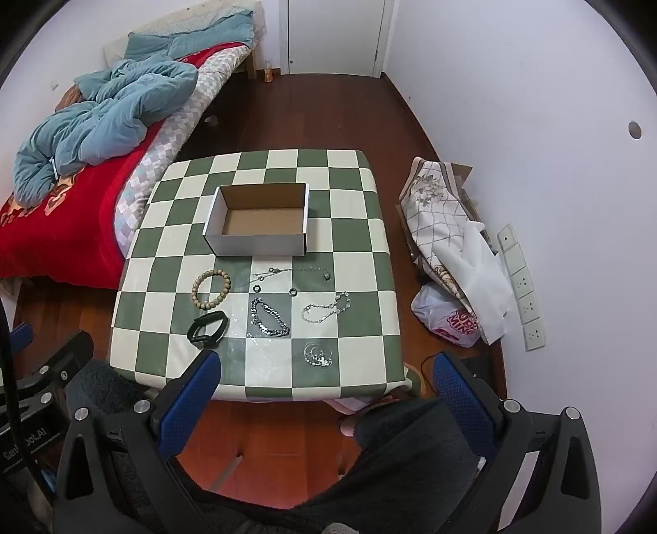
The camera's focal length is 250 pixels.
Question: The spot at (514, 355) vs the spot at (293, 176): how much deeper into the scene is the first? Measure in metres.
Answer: about 0.133 m

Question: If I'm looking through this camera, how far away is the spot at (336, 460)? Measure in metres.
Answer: about 0.675 m

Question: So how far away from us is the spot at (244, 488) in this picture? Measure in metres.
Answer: about 0.603 m

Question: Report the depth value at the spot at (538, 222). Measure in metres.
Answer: about 0.581 m

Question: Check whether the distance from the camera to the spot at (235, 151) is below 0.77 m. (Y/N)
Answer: N

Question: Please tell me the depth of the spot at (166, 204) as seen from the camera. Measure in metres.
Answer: about 0.509 m

